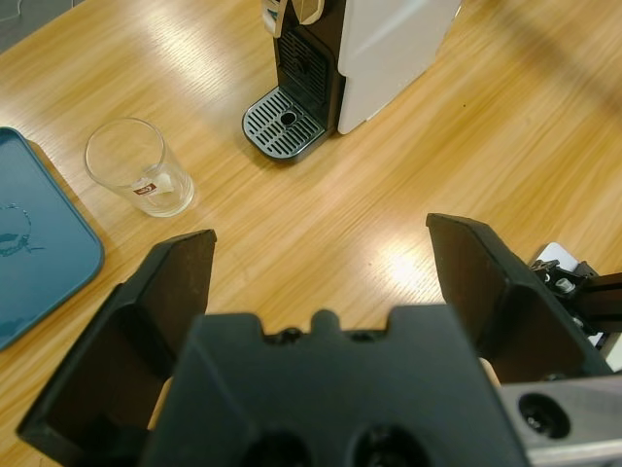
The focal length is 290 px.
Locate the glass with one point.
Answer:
(141, 172)

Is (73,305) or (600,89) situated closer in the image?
(73,305)

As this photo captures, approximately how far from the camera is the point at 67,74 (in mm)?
368

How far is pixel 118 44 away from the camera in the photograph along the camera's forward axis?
0.384 m

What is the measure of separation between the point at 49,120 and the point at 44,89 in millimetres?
51

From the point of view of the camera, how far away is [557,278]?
1.027 ft

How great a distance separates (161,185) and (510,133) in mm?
438

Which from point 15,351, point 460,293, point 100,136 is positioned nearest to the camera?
point 460,293

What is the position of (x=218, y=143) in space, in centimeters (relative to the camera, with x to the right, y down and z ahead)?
(-12.4, -13.5, 36.0)

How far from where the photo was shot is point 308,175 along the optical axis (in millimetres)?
358

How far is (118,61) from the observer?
37.8 centimetres

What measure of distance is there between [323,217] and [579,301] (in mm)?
282

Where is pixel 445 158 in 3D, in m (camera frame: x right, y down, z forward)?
(0.167, -0.122, 0.375)

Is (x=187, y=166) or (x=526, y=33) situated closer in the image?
(x=187, y=166)

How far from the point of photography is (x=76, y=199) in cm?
33.1

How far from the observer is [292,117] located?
34.7 centimetres

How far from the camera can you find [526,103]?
0.404m

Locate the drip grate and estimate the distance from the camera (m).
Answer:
(286,123), 0.346 m

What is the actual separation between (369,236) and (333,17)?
209mm
